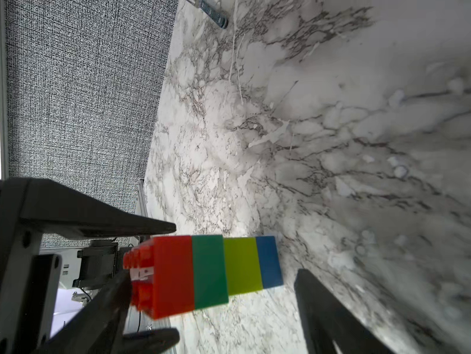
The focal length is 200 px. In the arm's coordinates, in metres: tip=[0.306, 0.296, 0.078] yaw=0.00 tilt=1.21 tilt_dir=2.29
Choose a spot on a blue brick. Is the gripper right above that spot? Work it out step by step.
Blue brick: at (270, 269)
Where the gripper would land: (308, 274)
Error right in the picture: about -0.020 m
Error up in the picture: about 0.001 m
Picture right, in the arm's axes = (cos(yaw), sin(yaw)) = (cos(0.00), sin(0.00)) = (1.000, 0.000)
Picture up, in the arm's axes = (-sin(yaw), cos(yaw)) = (0.000, 1.000)
Move = error right * picture right + error up * picture up = -0.020 * (1.000, 0.000) + 0.001 * (0.000, 1.000) = (-0.020, 0.001) m
New position = tip + move = (0.306, 0.296) + (-0.020, 0.001) = (0.286, 0.297) m
Length of the move = sqrt((-0.020)^2 + 0.001^2) = 0.02002 m
Lined up (within 0.02 m)? 0.02002 >= 0.02, so no
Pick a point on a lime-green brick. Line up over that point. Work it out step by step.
Lime-green brick: at (241, 250)
Where the gripper would land: (308, 274)
Error right in the picture: about -0.021 m
Error up in the picture: about 0.013 m
Picture right, in the arm's axes = (cos(yaw), sin(yaw)) = (cos(0.00), sin(0.00)) = (1.000, 0.000)
Picture up, in the arm's axes = (-sin(yaw), cos(yaw)) = (0.000, 1.000)
Move = error right * picture right + error up * picture up = -0.021 * (1.000, 0.000) + 0.013 * (0.000, 1.000) = (-0.021, 0.013) m
New position = tip + move = (0.306, 0.296) + (-0.021, 0.013) = (0.285, 0.309) m
Length of the move = sqrt((-0.021)^2 + 0.013^2) = 0.025 m
Lined up to begin with (within 0.02 m)? 0.025 >= 0.02, so no
